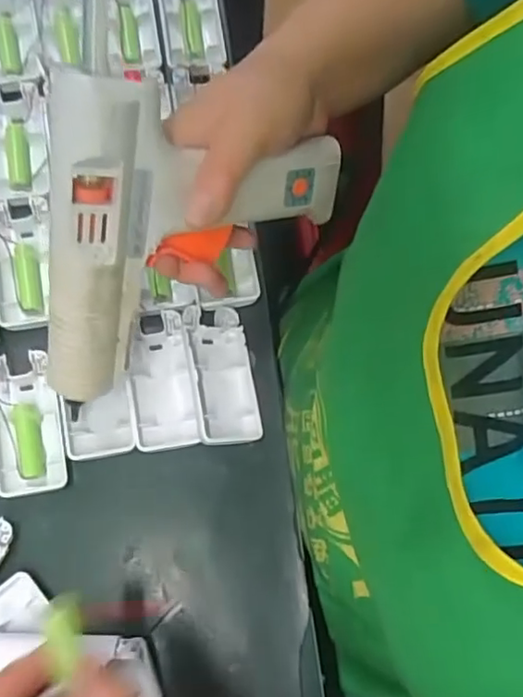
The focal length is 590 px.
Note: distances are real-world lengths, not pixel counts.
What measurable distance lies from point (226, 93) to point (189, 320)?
0.140 meters

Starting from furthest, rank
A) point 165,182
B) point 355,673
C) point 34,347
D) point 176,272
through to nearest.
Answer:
point 355,673 → point 34,347 → point 176,272 → point 165,182

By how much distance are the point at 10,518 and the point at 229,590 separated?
15.0 centimetres

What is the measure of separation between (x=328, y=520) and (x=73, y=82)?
24.6 cm

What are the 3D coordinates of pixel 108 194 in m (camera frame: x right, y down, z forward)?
(-0.079, -0.072, 0.310)

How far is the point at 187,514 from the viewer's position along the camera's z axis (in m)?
0.381

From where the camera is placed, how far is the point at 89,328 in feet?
1.074

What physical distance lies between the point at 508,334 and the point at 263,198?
163 mm

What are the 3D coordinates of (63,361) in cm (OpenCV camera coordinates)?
(-11.5, 1.2, 33.6)

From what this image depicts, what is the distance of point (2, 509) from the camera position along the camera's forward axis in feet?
1.199

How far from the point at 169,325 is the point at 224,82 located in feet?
0.514

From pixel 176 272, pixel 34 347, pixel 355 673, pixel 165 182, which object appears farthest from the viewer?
pixel 355 673

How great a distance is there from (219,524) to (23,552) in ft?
0.423

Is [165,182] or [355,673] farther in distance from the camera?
[355,673]

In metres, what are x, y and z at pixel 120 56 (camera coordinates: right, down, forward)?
(-0.112, -0.217, 0.494)

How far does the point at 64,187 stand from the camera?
0.959 ft

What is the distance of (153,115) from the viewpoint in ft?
0.983

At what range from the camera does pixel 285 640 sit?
35.5cm

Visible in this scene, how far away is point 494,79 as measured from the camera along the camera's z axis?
264mm

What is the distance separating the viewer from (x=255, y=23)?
1474mm

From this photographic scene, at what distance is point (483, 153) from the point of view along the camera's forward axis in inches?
10.34

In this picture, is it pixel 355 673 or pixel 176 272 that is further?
pixel 355 673
